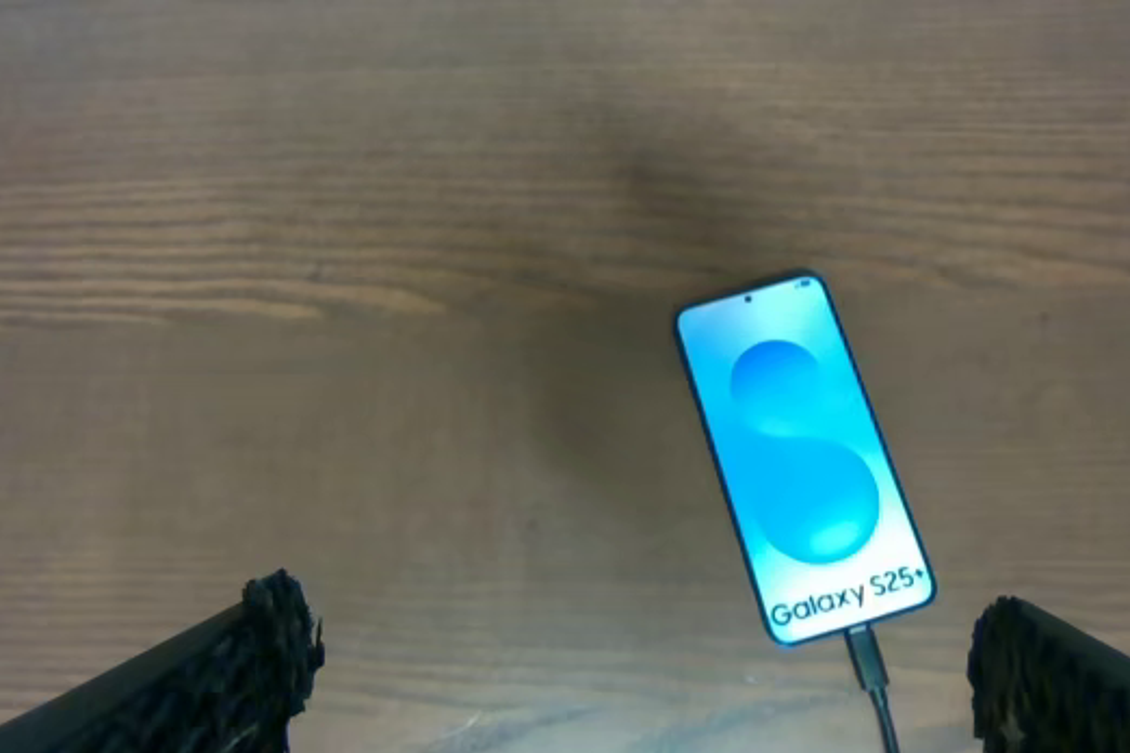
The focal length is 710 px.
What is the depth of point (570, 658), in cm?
30.2
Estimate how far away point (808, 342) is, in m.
0.327
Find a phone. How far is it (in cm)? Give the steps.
Pixel: (836, 561)
Endpoints: (752, 287), (856, 624)
Span in the image = √((856 - 752)² + (624 - 287)²) = 353 px
Physical span ≈ 15.7 cm
Depth = focal length × physical span / span in the image = 710 × 15.7 / 353 = 31.6 cm
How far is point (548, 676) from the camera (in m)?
0.301
